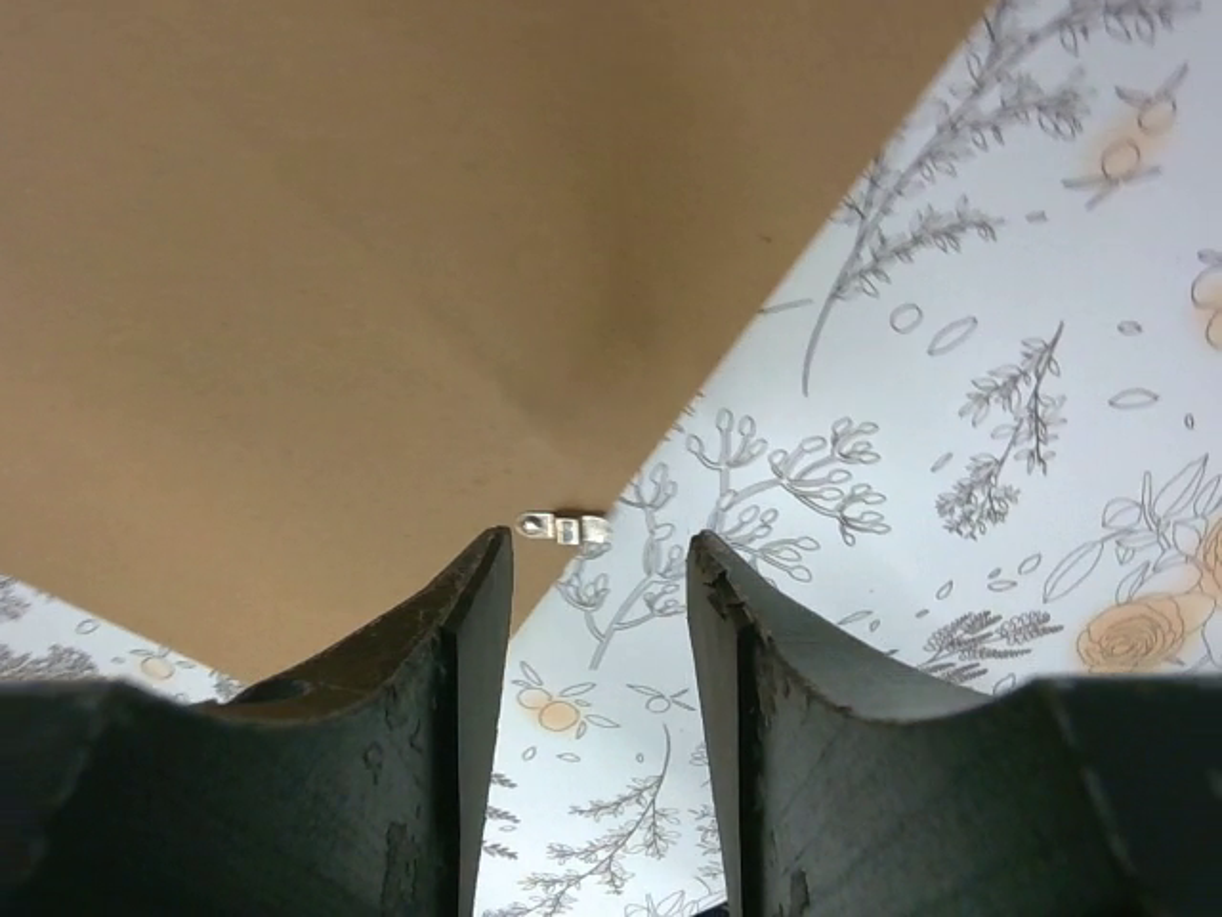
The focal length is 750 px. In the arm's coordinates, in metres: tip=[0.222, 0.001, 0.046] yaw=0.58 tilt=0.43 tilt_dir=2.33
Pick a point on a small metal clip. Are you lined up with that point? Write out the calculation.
Small metal clip: at (566, 530)
Spot straight below the gripper: (609, 468)
Offset right in the image ≈ -0.011 m
Offset up in the image ≈ -0.018 m
Image right, in the arm's axes = (cos(yaw), sin(yaw)) = (cos(0.58), sin(0.58)) = (0.836, 0.548)
Image up, in the arm's axes = (-sin(yaw), cos(yaw)) = (-0.548, 0.836)
Move = offset right · image right + offset up · image up = -0.011 · (0.836, 0.548) + (-0.018) · (-0.548, 0.836) = (0.001, -0.021) m
New position = tip + move = (0.222, 0.001) + (0.001, -0.021) = (0.223, -0.020) m
Length of the move = √(0.001² + (-0.021)²) = 0.021 m
Lined up (within 0.02 m)? 0.021 ≥ 0.02, so no
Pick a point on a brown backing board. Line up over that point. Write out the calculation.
Brown backing board: at (371, 277)
Spot straight below the gripper: (609, 468)
Offset right in the image ≈ -0.051 m
Offset up in the image ≈ 0.046 m
Image right, in the arm's axes = (cos(yaw), sin(yaw)) = (cos(0.58), sin(0.58)) = (0.836, 0.548)
Image up, in the arm's axes = (-sin(yaw), cos(yaw)) = (-0.548, 0.836)
Move = offset right · image right + offset up · image up = -0.051 · (0.836, 0.548) + 0.046 · (-0.548, 0.836) = (-0.068, 0.011) m
New position = tip + move = (0.222, 0.001) + (-0.068, 0.011) = (0.154, 0.012) m
Length of the move = √((-0.068)² + 0.011²) = 0.069 m
Lined up before the move (within 0.02 m)? 0.069 ≥ 0.02, so no
